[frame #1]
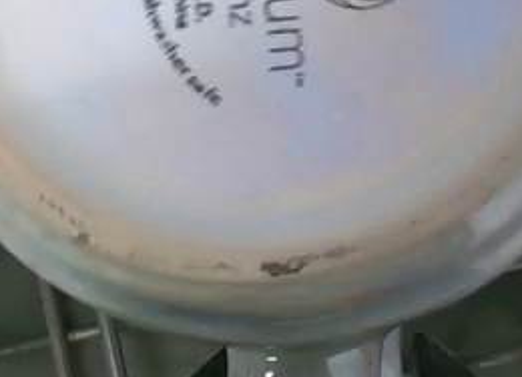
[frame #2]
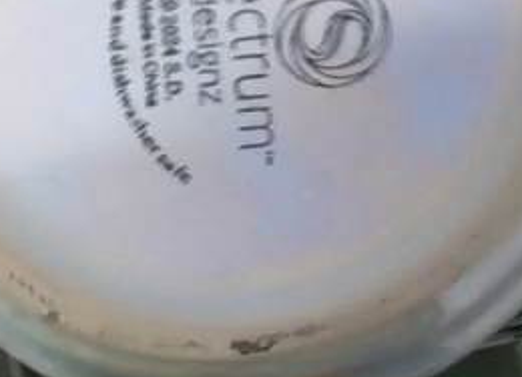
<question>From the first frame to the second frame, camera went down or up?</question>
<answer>up</answer>
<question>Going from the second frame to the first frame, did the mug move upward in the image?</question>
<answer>yes</answer>
